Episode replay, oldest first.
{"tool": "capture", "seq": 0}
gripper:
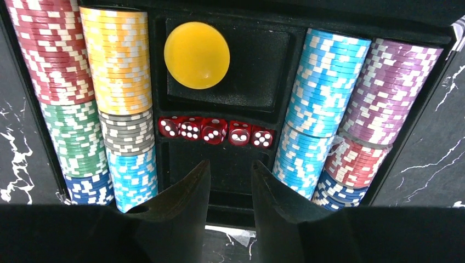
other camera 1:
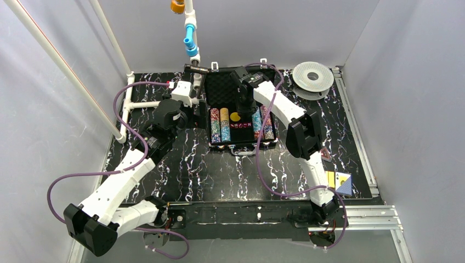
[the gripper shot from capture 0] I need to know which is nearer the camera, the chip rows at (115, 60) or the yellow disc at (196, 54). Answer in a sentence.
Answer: In the depth comparison of the chip rows at (115, 60) and the yellow disc at (196, 54), the closer one is the chip rows.
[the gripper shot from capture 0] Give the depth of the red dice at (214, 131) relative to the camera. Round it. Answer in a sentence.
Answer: Seen from the camera, the red dice at (214, 131) lies at a depth of 0.19 metres.
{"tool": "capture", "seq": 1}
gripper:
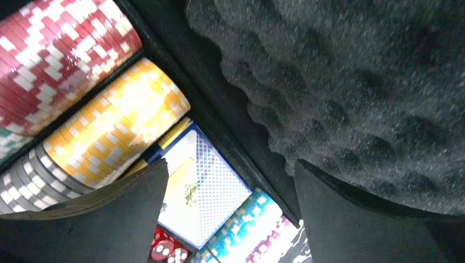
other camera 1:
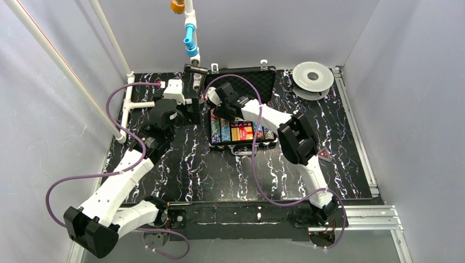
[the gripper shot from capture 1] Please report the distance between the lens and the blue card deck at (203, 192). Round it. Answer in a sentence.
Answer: Measured from the camera, the blue card deck at (203, 192) is 0.18 metres away.
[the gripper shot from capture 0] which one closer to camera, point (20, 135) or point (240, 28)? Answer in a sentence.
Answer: Between point (20, 135) and point (240, 28), the lens is nearest to point (240, 28).
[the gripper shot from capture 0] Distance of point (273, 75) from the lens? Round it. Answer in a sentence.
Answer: The distance between the camera and point (273, 75) comes out to 0.19 metres.
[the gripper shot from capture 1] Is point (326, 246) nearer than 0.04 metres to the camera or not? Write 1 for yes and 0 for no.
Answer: 0
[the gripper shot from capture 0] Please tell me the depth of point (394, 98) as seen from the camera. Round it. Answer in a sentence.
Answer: By my estimate, point (394, 98) is 0.15 metres from the camera.
